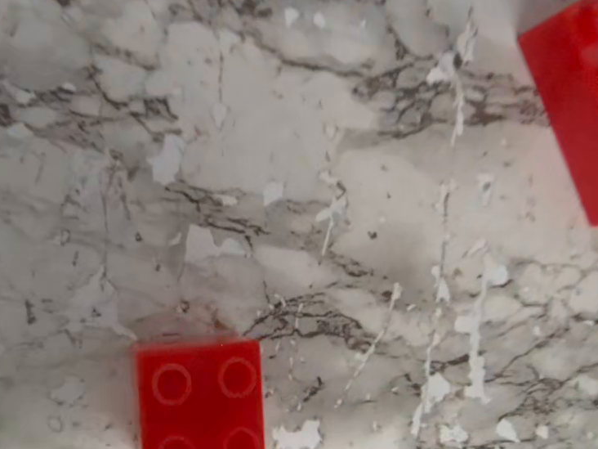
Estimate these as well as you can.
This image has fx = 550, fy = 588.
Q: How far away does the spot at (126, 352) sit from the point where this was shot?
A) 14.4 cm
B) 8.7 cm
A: A
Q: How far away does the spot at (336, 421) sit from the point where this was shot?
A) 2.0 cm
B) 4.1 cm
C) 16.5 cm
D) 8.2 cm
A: C
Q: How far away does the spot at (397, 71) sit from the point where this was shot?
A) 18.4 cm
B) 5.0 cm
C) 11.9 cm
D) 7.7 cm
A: A
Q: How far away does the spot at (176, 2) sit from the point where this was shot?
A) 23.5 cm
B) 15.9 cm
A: B
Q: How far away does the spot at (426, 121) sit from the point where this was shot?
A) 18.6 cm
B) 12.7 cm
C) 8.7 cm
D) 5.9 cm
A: A
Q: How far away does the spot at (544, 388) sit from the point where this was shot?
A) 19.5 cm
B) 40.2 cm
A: A
